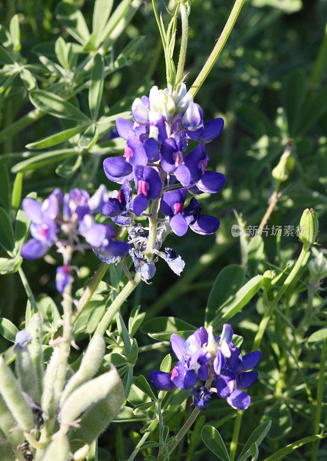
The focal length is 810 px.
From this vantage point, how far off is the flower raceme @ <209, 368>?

0.329 metres

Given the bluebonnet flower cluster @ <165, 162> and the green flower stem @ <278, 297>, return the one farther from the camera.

the green flower stem

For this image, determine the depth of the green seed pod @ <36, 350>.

0.311 metres

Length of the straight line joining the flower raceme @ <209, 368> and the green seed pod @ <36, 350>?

0.070 metres

